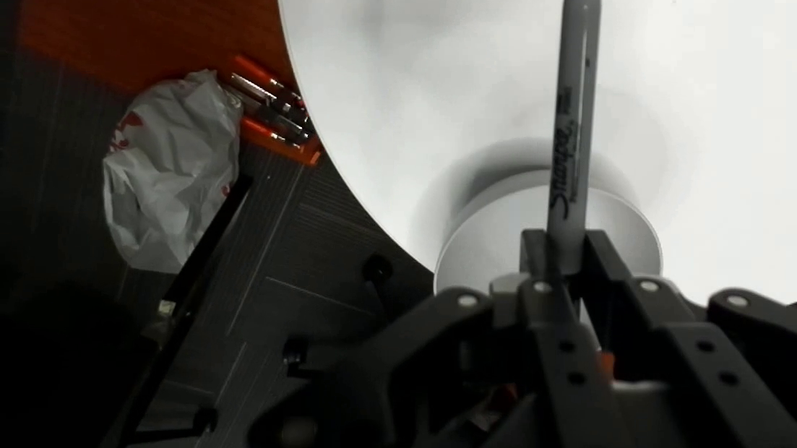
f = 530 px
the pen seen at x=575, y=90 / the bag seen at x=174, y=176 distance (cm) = 96
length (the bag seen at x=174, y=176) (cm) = 36
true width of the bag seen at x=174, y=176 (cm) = 24
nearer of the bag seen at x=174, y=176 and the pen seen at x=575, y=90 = pen
